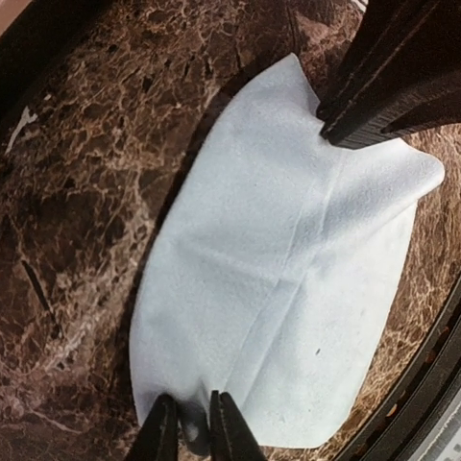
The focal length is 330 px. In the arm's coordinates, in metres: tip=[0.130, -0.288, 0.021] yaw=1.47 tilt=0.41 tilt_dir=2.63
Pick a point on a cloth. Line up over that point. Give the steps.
Cloth: at (273, 271)
Where the gripper would land: (189, 390)
Gap right in the picture ≈ 0.026 m
Gap up in the picture ≈ 0.041 m
Picture right, in the arm's axes = (cos(yaw), sin(yaw)) = (cos(1.47), sin(1.47)) = (0.101, 0.995)
Picture up, in the arm's axes = (-sin(yaw), cos(yaw)) = (-0.995, 0.101)
Move = gap right × picture right + gap up × picture up = 0.026 × (0.101, 0.995) + 0.041 × (-0.995, 0.101) = (-0.038, 0.030) m
Goal = tip + move = (0.130, -0.288) + (-0.038, 0.030) = (0.092, -0.258) m
Distance to move = √((-0.038)² + 0.030²) = 0.048 m
Lined up before the move (within 0.02 m)? 0.048 ≥ 0.02, so no
